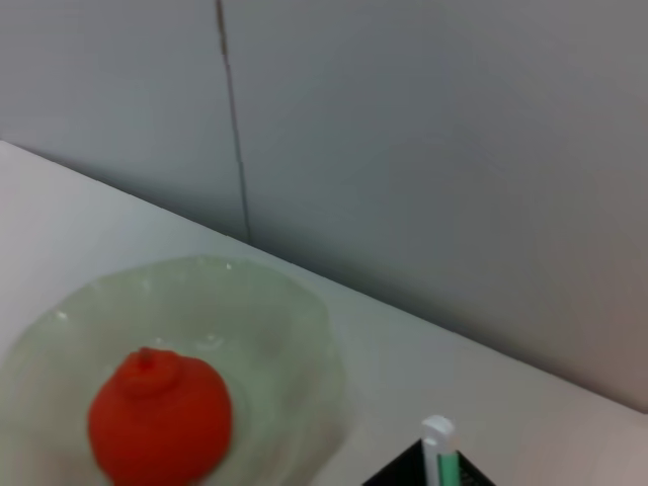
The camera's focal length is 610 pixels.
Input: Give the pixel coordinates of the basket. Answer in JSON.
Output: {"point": null}
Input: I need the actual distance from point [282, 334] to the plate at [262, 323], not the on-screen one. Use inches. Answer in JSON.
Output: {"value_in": 0.7}
